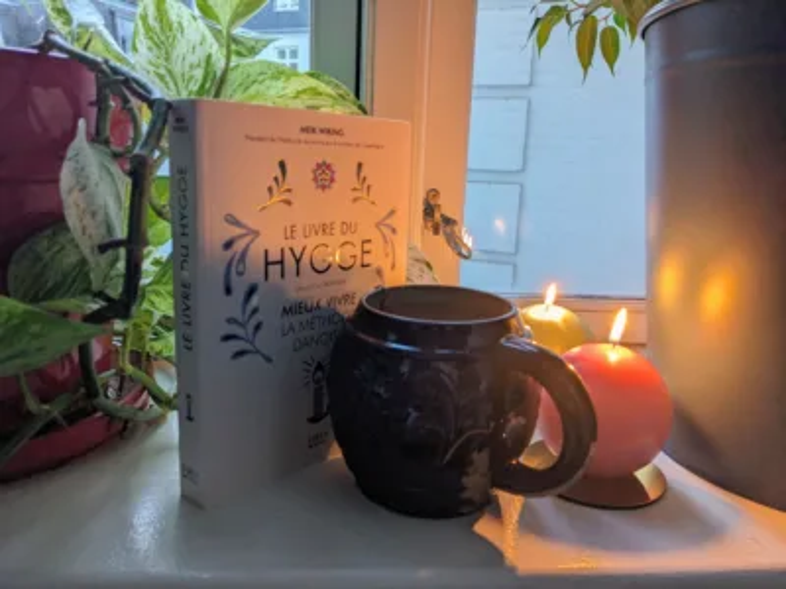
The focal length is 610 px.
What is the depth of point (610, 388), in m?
0.30
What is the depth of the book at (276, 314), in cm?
33.3
